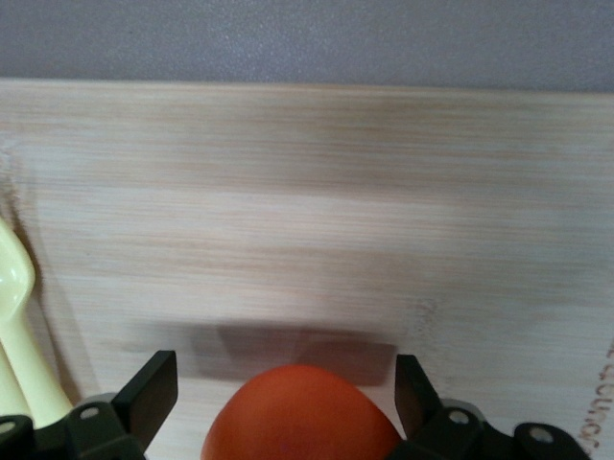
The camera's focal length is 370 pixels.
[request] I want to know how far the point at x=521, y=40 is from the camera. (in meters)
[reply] 0.119
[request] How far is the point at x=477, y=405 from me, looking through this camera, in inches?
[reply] 6.1
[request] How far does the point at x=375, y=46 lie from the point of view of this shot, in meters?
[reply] 0.123
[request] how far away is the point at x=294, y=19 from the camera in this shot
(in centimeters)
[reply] 12.2
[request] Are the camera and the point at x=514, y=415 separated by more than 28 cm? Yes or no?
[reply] no
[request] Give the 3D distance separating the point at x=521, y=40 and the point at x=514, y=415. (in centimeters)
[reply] 14.6
